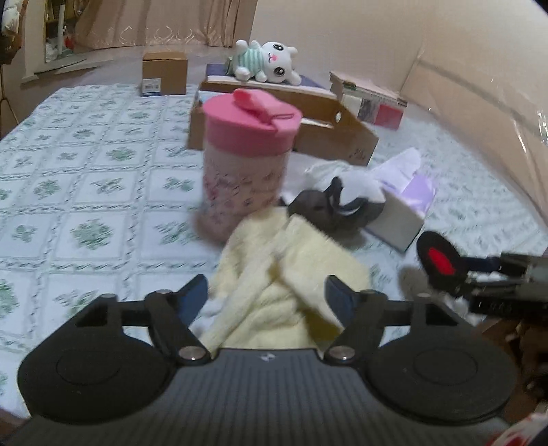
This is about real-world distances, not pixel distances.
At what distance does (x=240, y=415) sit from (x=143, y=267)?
0.209m

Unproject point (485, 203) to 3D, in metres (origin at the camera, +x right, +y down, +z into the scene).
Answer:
(0.598, -0.039, 0.510)

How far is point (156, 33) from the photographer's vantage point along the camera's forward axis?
59.42 inches

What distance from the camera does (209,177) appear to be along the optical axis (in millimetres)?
231

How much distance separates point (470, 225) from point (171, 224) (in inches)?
20.87

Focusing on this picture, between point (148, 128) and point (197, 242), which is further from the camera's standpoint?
point (148, 128)

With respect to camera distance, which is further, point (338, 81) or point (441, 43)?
point (441, 43)

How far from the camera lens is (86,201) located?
25.8 cm

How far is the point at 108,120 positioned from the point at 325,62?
1.423 m

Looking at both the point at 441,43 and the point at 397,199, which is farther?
the point at 441,43

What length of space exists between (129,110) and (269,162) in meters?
0.443

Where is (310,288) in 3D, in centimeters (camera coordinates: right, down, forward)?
(2.9, 4.9, 17.0)

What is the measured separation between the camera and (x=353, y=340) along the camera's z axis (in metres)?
0.065

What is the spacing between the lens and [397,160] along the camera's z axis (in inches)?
13.32

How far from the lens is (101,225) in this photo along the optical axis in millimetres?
239

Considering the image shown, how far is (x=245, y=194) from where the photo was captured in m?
0.229

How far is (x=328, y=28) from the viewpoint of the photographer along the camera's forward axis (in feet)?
4.012

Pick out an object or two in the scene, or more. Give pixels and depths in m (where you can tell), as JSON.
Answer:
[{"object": "small carton", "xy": [164, 73], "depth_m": 0.540}, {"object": "cream towel", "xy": [274, 288]}]
